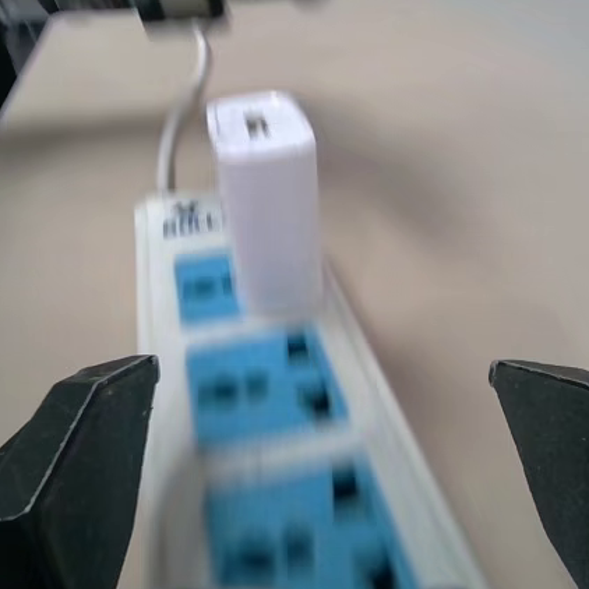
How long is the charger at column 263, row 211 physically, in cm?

About 5.9 centimetres.

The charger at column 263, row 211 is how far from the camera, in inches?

About 5.3 inches.

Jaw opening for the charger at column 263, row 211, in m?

About 0.024 metres.

